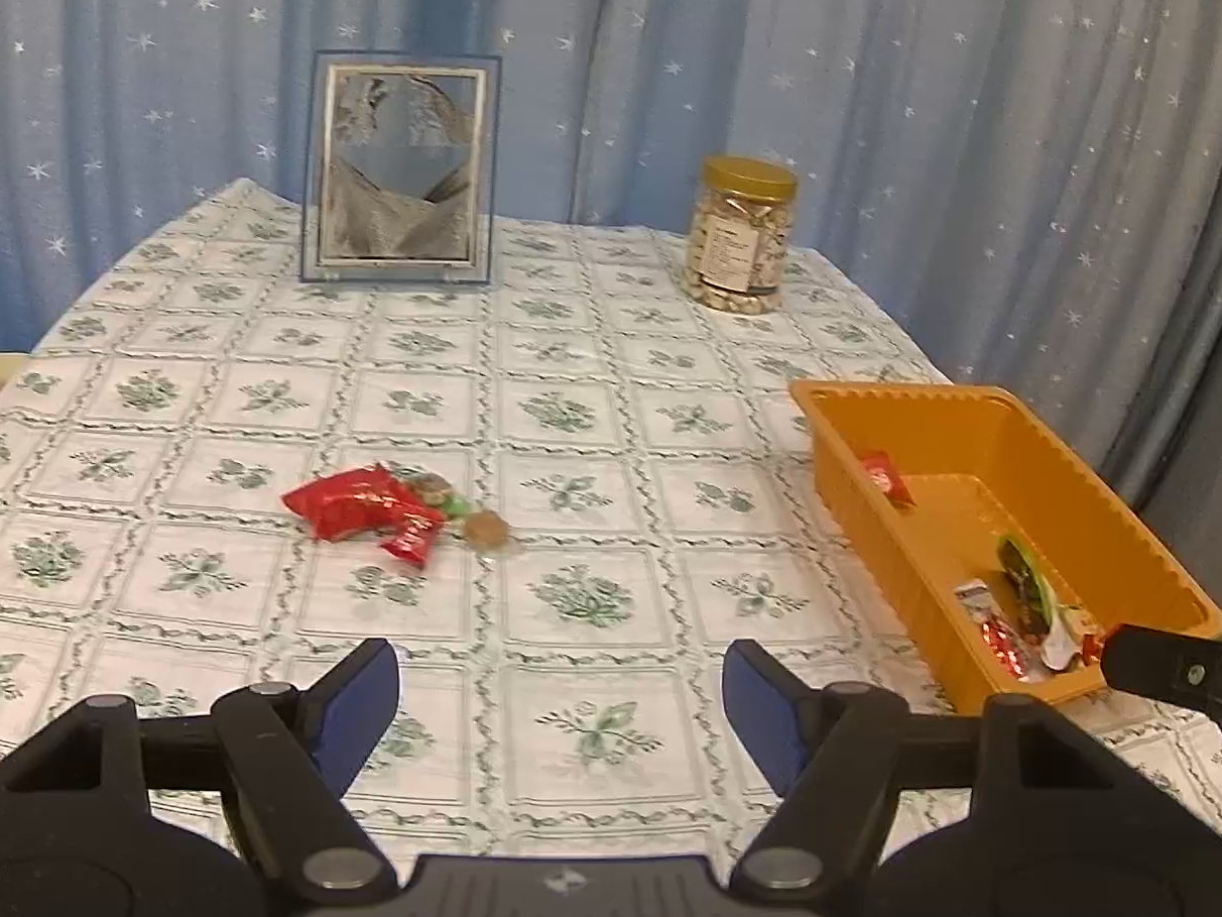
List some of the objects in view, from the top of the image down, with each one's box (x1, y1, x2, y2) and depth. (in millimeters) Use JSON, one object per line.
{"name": "silver picture frame", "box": [299, 50, 500, 284], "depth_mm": 629}
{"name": "plastic jar with lid", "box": [682, 155, 798, 314], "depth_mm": 681}
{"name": "red candy packet", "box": [860, 451, 914, 506], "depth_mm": 481}
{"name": "red candy packet", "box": [282, 464, 447, 568], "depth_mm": 389}
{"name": "brown round candy", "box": [461, 510, 510, 552], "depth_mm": 409}
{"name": "green snack packet", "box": [997, 535, 1059, 638], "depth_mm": 382}

